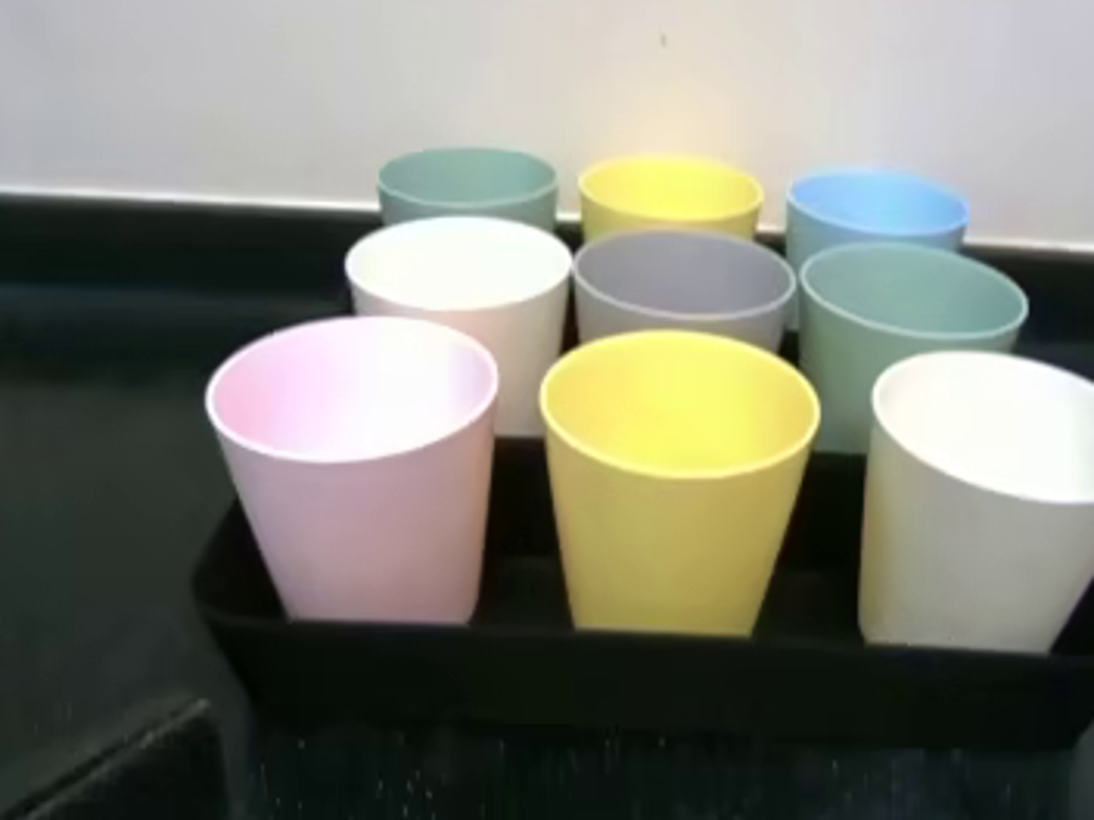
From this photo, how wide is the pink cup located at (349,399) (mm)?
66 mm

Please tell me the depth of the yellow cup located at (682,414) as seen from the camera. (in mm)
309 mm

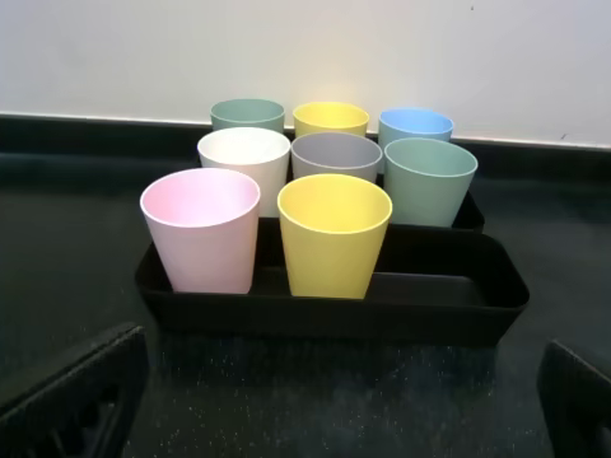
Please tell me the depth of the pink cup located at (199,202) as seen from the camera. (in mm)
296 mm

